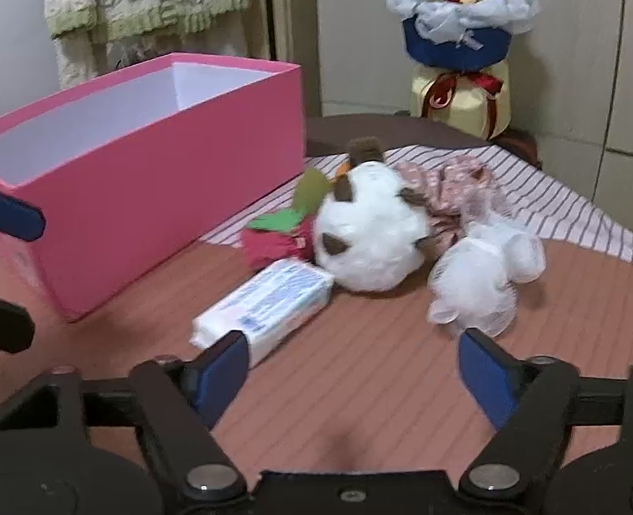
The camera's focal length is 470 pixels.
Pixel (471, 301) sits 259 millimetres from the camera.
Pixel (199, 59) is at a depth of 500 millimetres.
The distance from pixel (23, 87) to pixel (181, 422) is 1772 millimetres.
In the real scene, pixel (298, 407) and pixel (199, 59) are separated by 413 millimetres, point to point.
Taking pixel (181, 422) as the reference, pixel (437, 340) is farther away by 211 millimetres.
Measured from the camera, pixel (298, 407) is 251 millimetres away.
The camera is separated from pixel (152, 289) by 338 millimetres.
